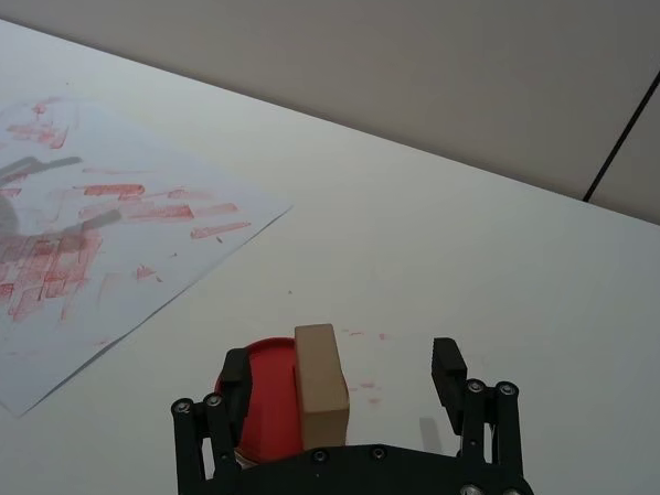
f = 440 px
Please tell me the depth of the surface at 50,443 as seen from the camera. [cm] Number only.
19.0

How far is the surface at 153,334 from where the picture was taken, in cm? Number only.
23.7

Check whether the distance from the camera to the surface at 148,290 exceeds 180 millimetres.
yes

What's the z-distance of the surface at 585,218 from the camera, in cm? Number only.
37.1

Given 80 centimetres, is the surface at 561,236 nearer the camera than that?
yes

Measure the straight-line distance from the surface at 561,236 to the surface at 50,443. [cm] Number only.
36.3

